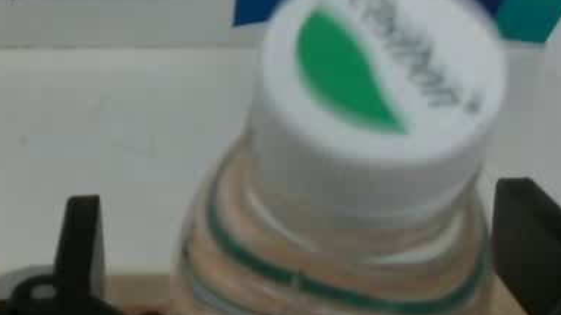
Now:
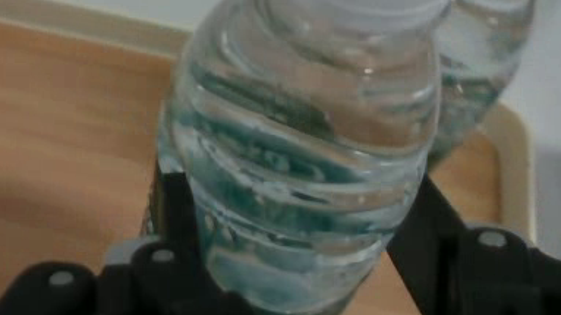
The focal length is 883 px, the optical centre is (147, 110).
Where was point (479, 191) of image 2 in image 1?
out of view
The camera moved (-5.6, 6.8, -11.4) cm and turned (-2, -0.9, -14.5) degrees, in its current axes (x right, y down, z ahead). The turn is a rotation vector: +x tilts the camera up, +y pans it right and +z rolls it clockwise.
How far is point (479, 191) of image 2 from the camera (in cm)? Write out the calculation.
In image 1: out of view, so can't triangulate
Estimated depth ≈ 38.6 cm
